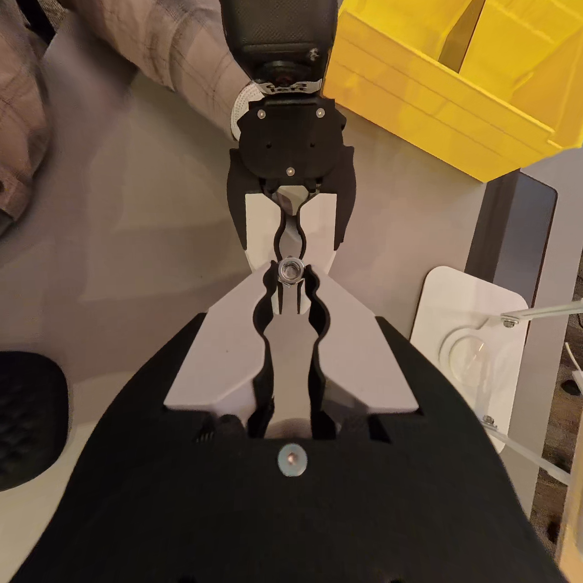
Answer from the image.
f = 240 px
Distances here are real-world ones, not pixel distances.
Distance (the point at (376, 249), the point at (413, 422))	29.0 cm
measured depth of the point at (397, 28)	35.7 cm
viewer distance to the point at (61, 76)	27.7 cm
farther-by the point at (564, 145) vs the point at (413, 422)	20.7 cm
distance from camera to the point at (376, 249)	32.4 cm
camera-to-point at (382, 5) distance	35.6 cm
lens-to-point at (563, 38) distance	32.4 cm
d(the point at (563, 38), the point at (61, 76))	62.9 cm
